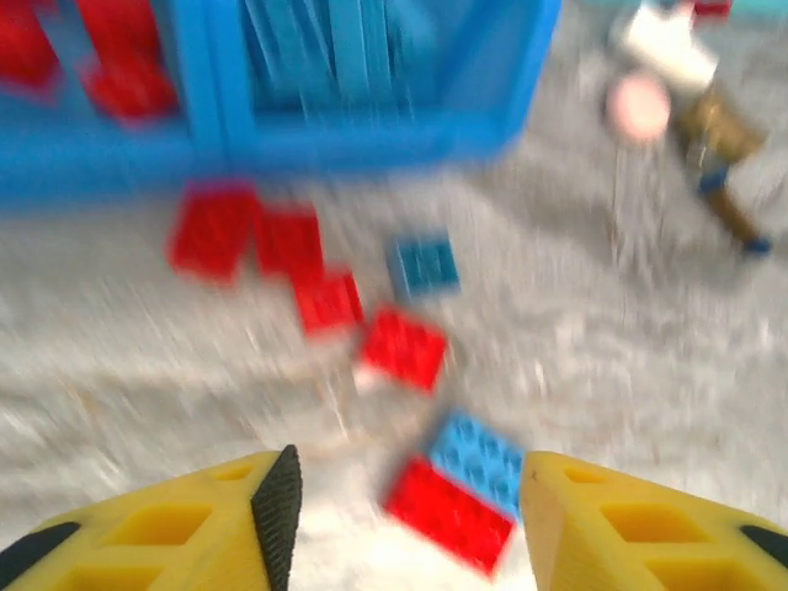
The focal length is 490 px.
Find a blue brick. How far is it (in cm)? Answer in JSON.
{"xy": [469, 452], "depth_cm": 24.9}
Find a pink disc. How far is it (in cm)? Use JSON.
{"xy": [638, 99], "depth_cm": 34.6}
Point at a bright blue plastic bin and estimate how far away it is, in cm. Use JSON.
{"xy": [494, 42], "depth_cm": 24.6}
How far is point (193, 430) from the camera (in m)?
0.231
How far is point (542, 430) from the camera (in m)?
0.285
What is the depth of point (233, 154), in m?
0.200
